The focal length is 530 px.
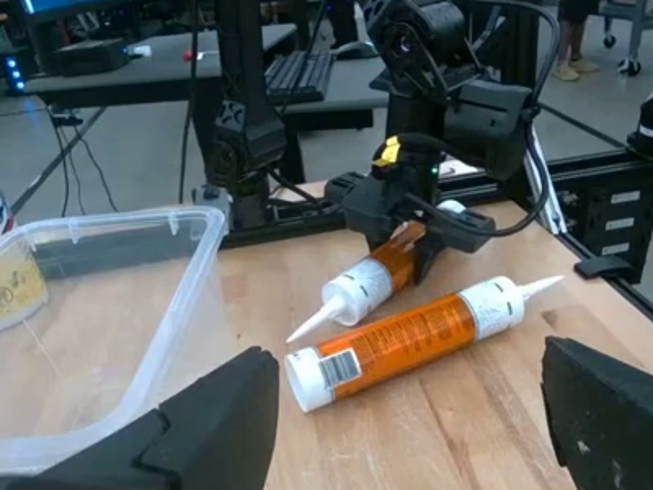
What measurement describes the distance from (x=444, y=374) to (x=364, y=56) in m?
1.080

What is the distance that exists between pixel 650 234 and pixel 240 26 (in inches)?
25.68

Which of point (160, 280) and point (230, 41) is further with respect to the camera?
point (230, 41)

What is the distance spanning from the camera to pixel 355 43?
135.7cm

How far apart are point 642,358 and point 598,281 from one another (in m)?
0.121

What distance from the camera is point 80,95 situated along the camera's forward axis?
111.2cm

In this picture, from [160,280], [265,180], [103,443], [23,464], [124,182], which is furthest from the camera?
[124,182]

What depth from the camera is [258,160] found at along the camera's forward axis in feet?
2.120

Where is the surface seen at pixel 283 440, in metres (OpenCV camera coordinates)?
(-0.033, 0.152, 0.409)

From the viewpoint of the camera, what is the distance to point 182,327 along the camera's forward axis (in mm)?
322

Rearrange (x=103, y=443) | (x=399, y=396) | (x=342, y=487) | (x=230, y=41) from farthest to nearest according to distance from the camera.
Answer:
(x=230, y=41), (x=399, y=396), (x=342, y=487), (x=103, y=443)

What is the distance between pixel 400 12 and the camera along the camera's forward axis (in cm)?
44.9

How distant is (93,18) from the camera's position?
1.235 metres

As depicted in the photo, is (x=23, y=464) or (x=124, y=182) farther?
(x=124, y=182)

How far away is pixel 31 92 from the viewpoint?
1.124 metres

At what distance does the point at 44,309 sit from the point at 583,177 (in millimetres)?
680

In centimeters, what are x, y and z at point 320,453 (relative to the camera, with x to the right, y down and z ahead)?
(-0.4, 15.7, 39.4)

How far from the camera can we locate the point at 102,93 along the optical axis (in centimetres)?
110.6

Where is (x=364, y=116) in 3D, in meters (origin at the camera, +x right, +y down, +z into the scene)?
(0.077, -0.250, 1.039)

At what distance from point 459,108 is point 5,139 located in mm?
4484

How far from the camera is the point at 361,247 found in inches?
25.95

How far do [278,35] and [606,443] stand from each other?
1392 mm

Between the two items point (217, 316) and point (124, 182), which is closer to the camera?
point (217, 316)
